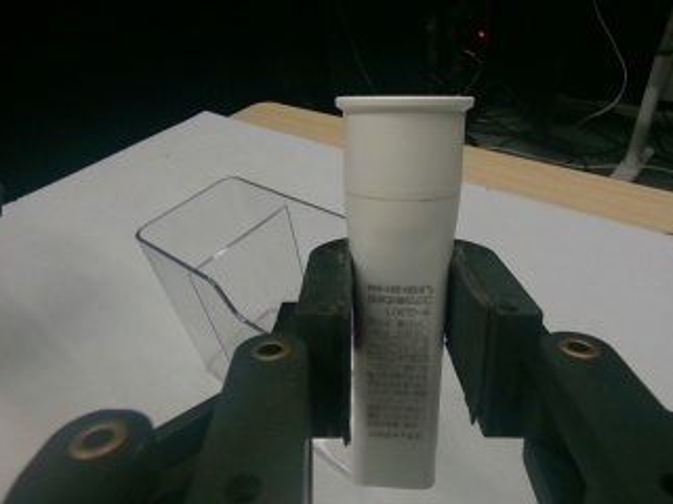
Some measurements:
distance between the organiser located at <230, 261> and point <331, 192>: 22.1 centimeters.
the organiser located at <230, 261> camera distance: 21.2 centimeters.
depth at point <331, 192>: 42.0 centimeters.
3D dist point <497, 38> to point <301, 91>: 79.4 centimeters.
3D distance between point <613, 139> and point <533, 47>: 42.9 centimeters.
